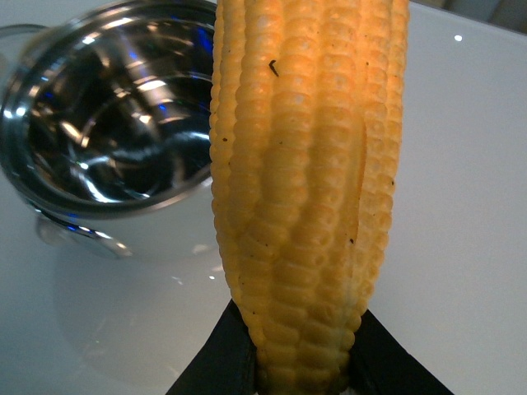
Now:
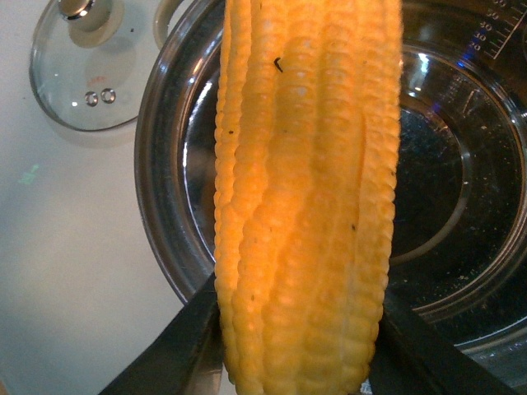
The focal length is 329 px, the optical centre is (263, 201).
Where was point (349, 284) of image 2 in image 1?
moved
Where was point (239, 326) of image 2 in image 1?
moved
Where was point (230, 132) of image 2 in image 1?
moved
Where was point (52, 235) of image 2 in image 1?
out of view
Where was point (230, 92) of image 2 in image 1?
moved
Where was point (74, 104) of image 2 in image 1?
out of view
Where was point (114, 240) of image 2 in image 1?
out of view
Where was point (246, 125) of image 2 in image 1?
moved
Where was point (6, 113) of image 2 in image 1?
out of view
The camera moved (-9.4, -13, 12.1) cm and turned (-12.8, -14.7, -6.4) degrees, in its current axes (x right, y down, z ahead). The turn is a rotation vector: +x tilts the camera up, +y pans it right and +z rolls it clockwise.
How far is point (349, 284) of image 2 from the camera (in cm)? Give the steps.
Same point in image 1: it moved, so can't triangulate
Estimated depth ≈ 7.0 cm
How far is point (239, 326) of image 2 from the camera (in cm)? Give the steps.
Same point in image 1: it moved, so can't triangulate
Estimated depth ≈ 7.1 cm
